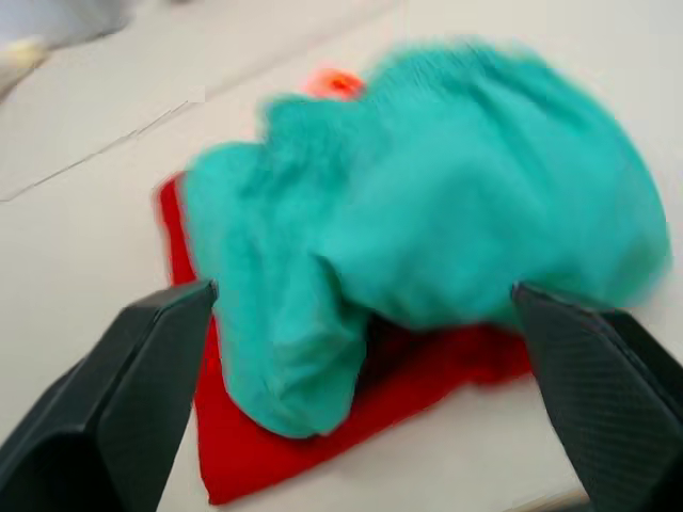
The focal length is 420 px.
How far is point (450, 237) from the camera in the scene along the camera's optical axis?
112 mm

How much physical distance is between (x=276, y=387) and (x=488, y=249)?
0.081 metres

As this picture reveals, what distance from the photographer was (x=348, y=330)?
0.131 meters

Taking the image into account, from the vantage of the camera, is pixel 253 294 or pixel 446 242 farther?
pixel 253 294

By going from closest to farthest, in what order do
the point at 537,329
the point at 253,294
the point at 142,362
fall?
the point at 142,362 < the point at 537,329 < the point at 253,294

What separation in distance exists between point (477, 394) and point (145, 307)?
0.139 metres

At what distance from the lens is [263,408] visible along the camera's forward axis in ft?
0.518

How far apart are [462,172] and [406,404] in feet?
0.334

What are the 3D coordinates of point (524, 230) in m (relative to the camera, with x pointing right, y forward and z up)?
(0.048, 0.110, 0.006)

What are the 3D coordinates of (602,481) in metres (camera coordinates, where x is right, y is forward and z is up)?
(0.044, 0.070, -0.039)

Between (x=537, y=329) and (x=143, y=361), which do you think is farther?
(x=537, y=329)

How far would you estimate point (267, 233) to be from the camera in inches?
7.02

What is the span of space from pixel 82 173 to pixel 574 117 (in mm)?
415

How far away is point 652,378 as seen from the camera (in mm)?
60

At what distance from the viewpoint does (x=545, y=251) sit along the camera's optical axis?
0.110 metres

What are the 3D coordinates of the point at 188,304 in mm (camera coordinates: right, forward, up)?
(-32, 87, -11)

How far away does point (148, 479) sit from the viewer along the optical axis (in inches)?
2.64

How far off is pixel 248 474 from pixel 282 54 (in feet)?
1.124

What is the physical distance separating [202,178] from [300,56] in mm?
196

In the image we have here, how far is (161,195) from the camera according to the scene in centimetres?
29.6

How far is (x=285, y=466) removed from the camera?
0.555 ft

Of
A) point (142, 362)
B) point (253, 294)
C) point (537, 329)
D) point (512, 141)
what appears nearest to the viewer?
point (142, 362)

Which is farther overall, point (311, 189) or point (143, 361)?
point (311, 189)
